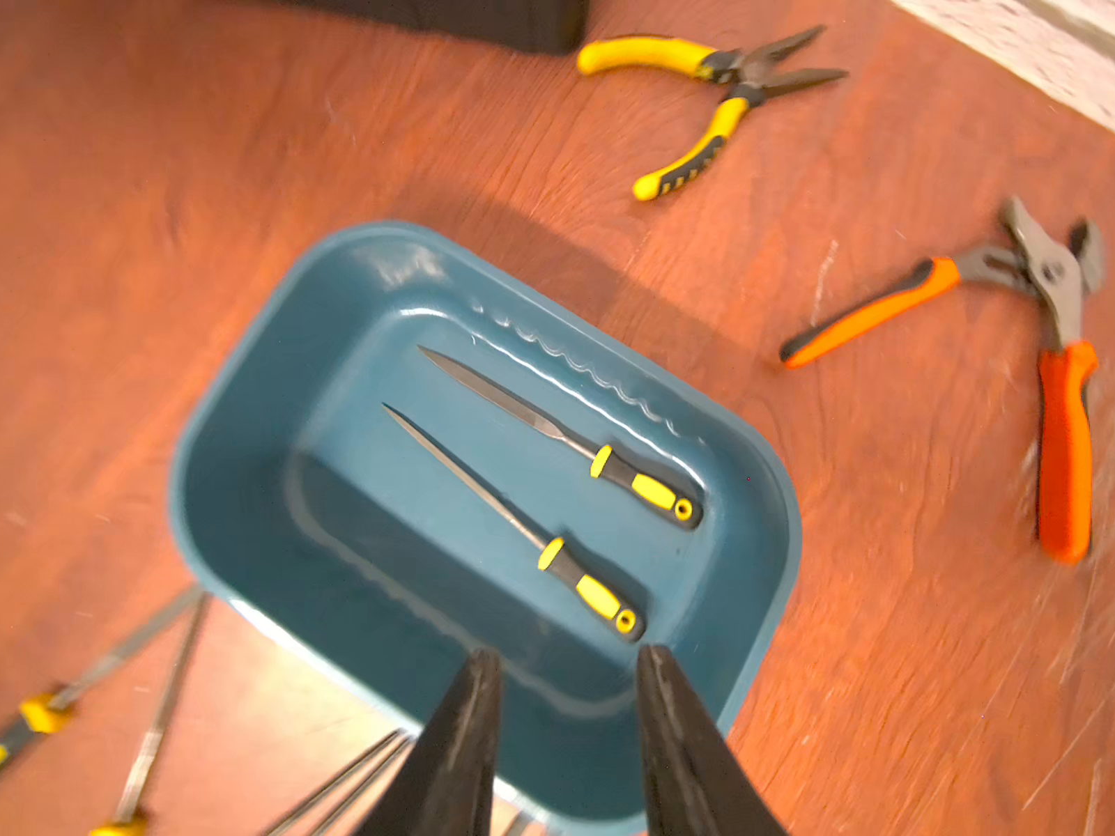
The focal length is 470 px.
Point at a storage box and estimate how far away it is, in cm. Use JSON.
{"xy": [244, 447], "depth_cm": 21.9}
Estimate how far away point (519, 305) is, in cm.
21.1
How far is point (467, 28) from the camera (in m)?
0.27
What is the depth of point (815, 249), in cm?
27.8
